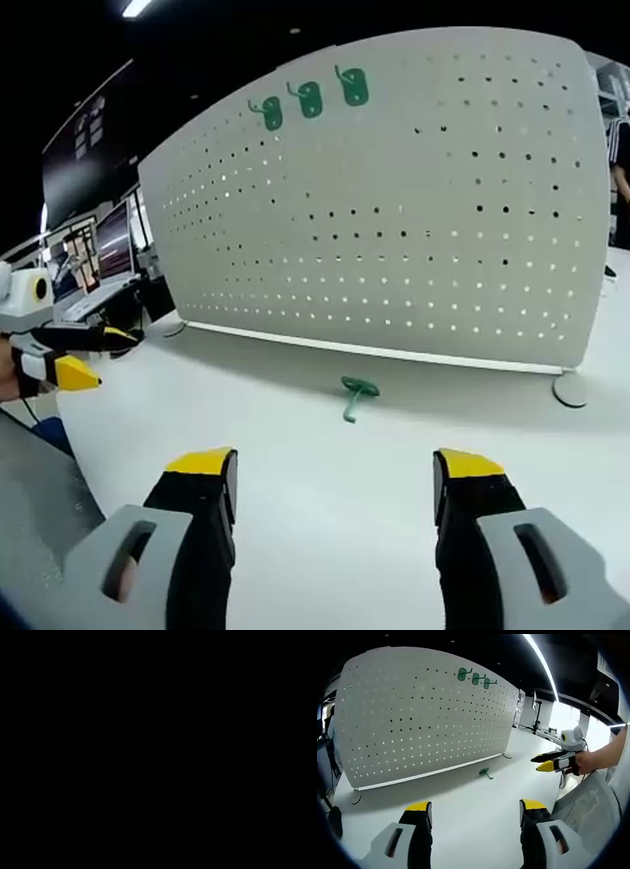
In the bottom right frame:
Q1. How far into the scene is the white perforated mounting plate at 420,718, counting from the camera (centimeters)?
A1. 22.2 cm

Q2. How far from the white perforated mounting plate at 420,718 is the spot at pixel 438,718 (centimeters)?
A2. 5.4 cm

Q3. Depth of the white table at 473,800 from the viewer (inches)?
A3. 10.0 in

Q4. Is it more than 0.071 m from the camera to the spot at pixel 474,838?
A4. yes

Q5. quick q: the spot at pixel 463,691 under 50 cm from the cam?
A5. yes

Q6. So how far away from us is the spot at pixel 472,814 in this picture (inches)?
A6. 8.3 in

